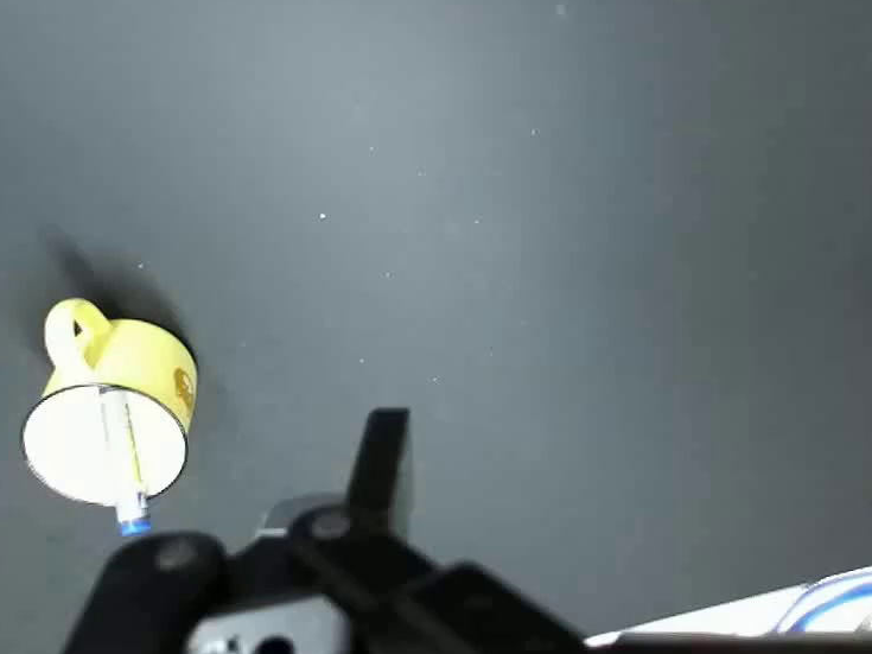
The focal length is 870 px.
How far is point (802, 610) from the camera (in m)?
0.886
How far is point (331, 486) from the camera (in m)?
0.688
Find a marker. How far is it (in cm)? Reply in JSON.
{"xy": [123, 456], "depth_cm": 53.7}
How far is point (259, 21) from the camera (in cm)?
49.7
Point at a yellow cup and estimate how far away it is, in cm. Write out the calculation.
Position in the image: (140, 367)
Edge pixels: (92, 503), (129, 318)
Size in the image = √((129 − 92)² + (503 − 318)²) = 189 px
True size ≈ 12.0 cm
Depth = focal length × true size / size in the image = 870 × 12.0 / 189 = 55.2 cm
